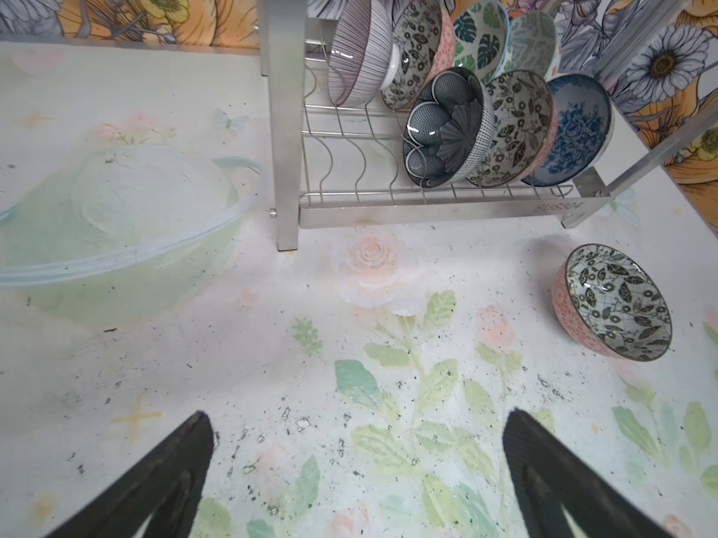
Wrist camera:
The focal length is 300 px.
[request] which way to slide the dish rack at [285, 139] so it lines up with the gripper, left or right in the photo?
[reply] Right
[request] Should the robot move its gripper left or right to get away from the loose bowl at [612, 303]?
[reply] Left
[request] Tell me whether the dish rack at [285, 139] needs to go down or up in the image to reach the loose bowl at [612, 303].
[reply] Down
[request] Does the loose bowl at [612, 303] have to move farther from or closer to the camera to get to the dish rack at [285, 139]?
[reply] Closer
